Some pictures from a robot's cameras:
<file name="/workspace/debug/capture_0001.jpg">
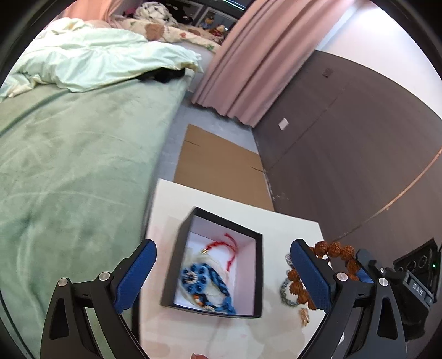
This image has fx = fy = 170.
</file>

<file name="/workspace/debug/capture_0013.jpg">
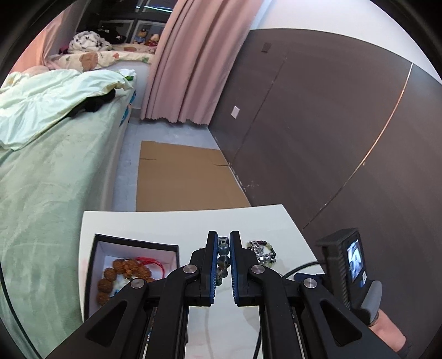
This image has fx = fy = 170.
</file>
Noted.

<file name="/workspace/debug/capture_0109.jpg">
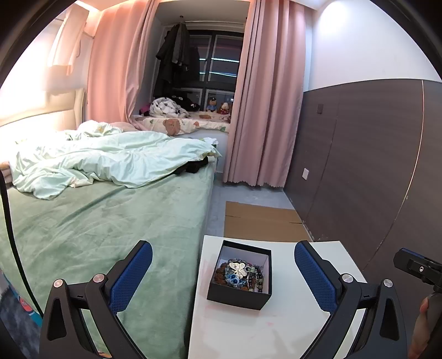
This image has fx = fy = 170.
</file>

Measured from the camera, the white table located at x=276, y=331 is 8.3 in away.
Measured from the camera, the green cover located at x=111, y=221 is 16.0 in away.
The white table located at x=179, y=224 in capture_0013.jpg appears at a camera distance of 11.1 in.
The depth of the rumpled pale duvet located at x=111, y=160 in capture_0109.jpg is 24.9 in.
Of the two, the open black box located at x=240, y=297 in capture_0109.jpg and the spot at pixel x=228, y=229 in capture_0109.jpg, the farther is the spot at pixel x=228, y=229 in capture_0109.jpg.
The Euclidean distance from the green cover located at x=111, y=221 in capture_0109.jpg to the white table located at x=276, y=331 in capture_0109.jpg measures 19.1 in.
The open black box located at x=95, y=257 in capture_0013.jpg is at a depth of 5.7 in.
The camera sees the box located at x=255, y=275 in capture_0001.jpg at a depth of 7.7 in.
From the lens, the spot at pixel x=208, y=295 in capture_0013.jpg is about 2.6 in away.
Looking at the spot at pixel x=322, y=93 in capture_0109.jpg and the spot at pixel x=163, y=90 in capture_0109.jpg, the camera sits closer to the spot at pixel x=322, y=93 in capture_0109.jpg.
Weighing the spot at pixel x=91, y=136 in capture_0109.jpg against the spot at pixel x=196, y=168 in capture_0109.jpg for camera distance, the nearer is the spot at pixel x=196, y=168 in capture_0109.jpg.
